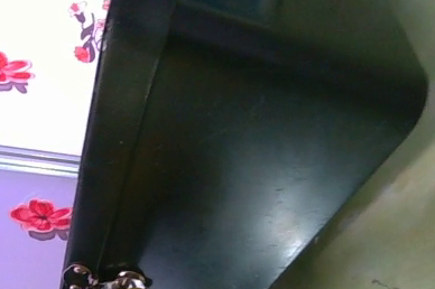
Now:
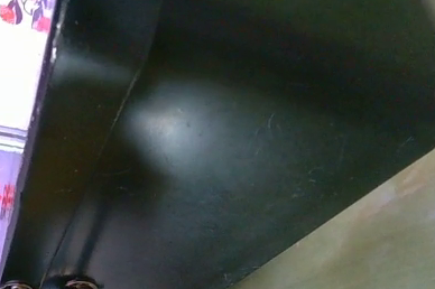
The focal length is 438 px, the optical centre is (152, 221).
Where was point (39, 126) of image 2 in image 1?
moved
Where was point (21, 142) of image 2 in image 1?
hidden
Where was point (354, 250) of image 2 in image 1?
[434, 214]
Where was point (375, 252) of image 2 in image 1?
out of view
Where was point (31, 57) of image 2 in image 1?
hidden
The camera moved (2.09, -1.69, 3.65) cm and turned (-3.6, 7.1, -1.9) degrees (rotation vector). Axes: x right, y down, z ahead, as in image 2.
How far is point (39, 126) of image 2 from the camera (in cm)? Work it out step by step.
Same point in image 1: it moved, so can't triangulate
Depth ~ 8.1 cm
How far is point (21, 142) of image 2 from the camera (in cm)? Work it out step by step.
Same point in image 1: hidden, so can't triangulate
Depth ~ 81.8 cm
